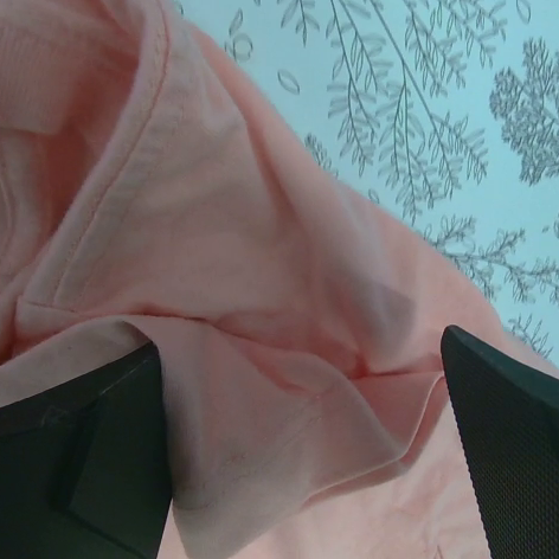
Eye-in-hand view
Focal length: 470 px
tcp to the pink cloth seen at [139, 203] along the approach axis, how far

Still 0.012 metres.

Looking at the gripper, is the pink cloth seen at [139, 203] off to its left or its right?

The pink cloth seen at [139, 203]? left.

